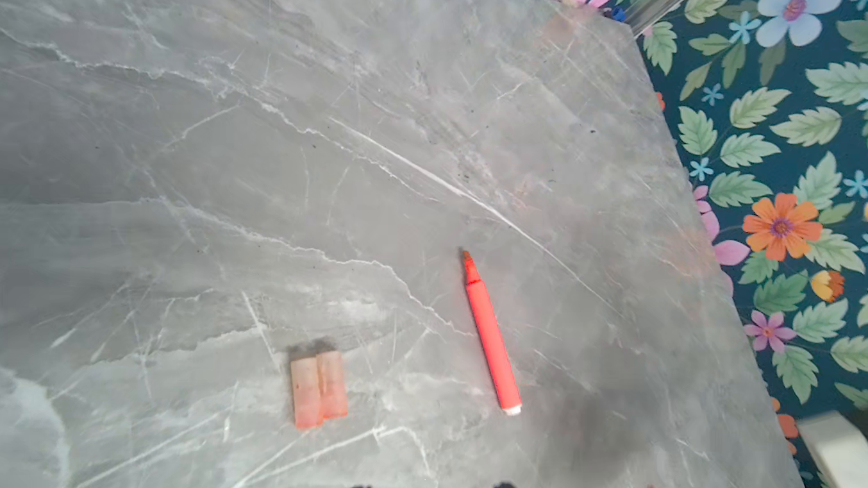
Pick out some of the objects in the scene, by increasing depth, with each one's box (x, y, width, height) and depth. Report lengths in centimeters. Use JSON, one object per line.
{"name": "pink rectangular block", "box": [290, 358, 32, 71], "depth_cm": 25.0}
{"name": "pink rectangular block", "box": [317, 351, 30, 68], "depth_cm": 25.7}
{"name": "red marker", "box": [463, 251, 59, 164], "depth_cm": 32.7}

